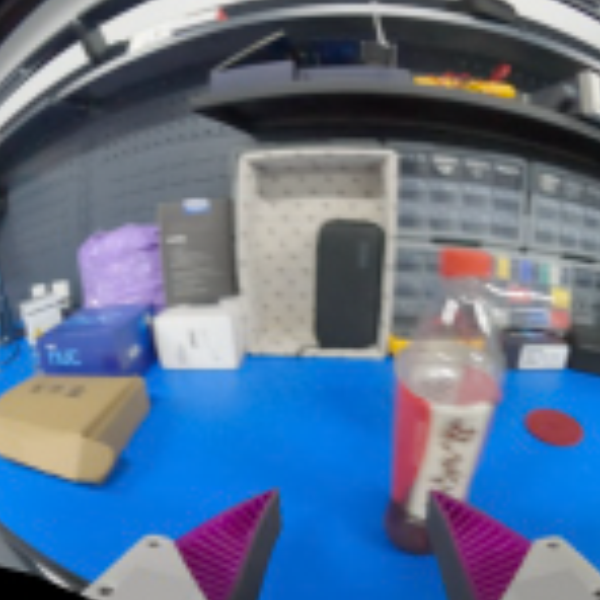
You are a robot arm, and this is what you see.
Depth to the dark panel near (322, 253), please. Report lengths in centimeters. Approximately 56.3 cm.
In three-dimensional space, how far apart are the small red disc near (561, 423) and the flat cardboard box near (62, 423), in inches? Approximately 24.2 in.
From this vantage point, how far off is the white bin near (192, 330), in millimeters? Approximately 569 mm.
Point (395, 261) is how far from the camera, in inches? Approximately 25.0 in.
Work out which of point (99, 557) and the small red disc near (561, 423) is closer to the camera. Point (99, 557).
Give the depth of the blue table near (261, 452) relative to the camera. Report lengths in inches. Approximately 14.4 in.
